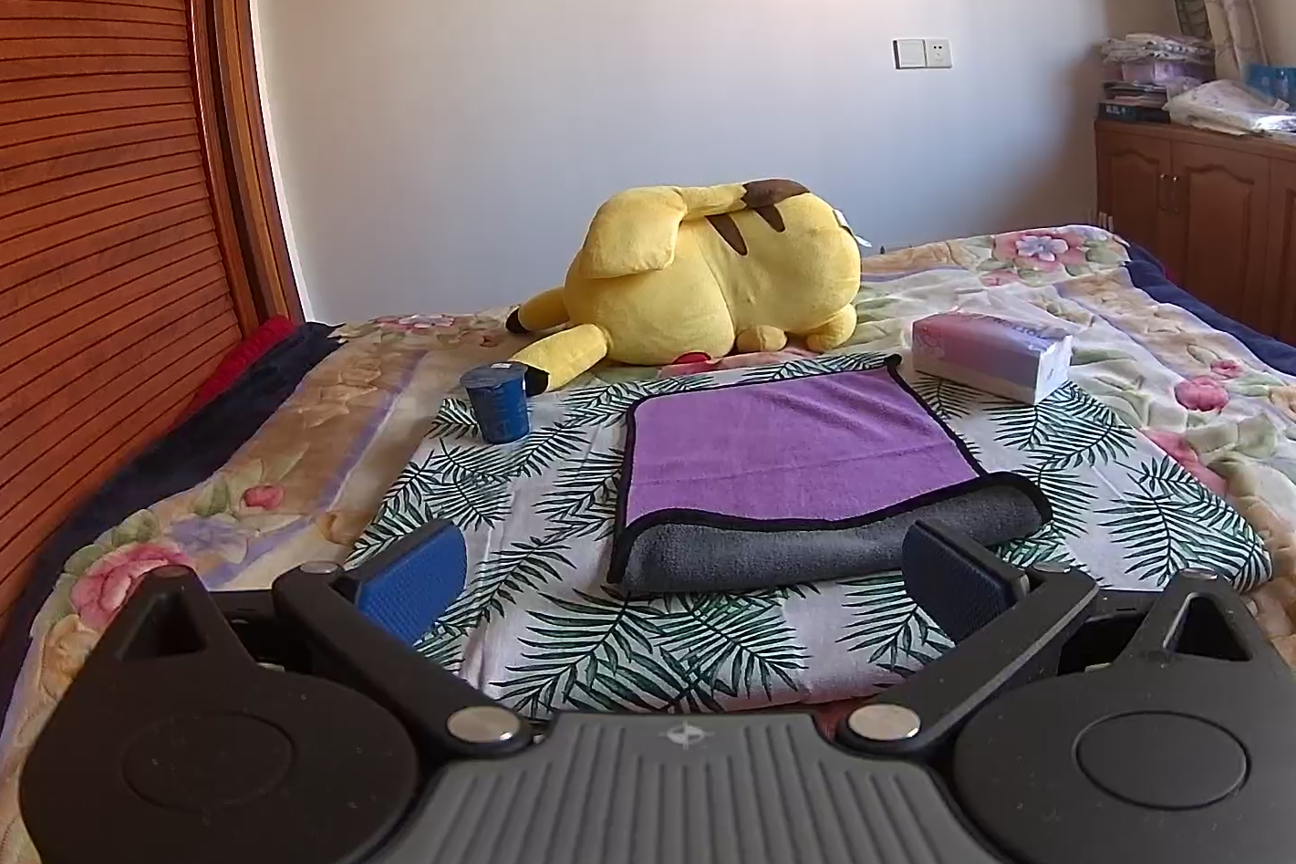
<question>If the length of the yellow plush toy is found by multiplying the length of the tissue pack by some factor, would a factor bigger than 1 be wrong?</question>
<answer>No</answer>
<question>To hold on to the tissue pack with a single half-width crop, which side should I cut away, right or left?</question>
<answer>Left</answer>
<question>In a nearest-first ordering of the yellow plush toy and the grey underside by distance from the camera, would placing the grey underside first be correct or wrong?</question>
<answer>Correct</answer>
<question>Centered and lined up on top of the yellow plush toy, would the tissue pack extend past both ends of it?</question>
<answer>No</answer>
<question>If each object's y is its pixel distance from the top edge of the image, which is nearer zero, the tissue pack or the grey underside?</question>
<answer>The tissue pack</answer>
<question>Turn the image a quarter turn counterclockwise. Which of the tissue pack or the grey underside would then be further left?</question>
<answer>The tissue pack</answer>
